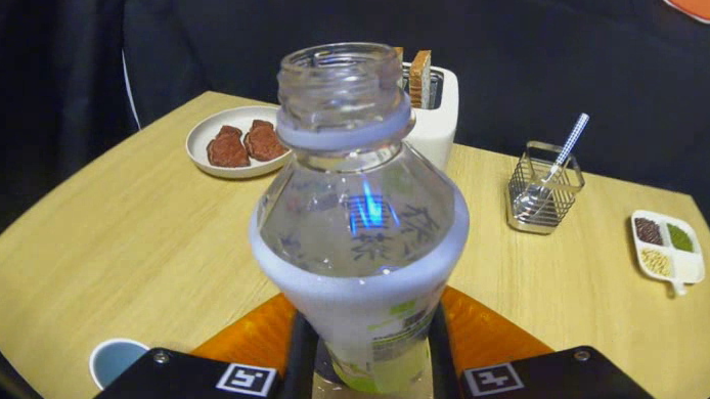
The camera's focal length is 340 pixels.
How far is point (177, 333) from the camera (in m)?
0.25
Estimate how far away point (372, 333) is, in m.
0.09
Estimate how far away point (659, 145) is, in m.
0.47
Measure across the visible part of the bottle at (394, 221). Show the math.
True size ≈ 5.8 cm
Opposite edges: (262, 196), (467, 236)
Apparent size = √((467 − 262)² + (236 − 196)²) = 209 px
